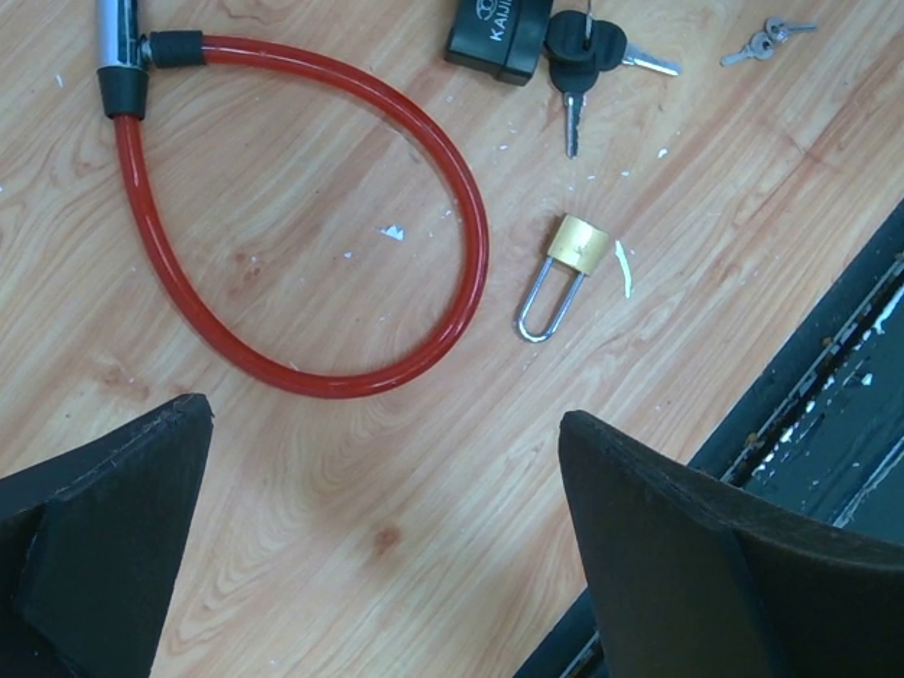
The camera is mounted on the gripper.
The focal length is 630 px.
> If this photo were rotated 180 degrees, which side of the key located at <758, 49> would the black KAIJING padlock be on: left or right?
right
> From the camera's view, to catch the key located at <758, 49> before it topples sideways into the black KAIJING padlock, put the support on its left or right side?
left
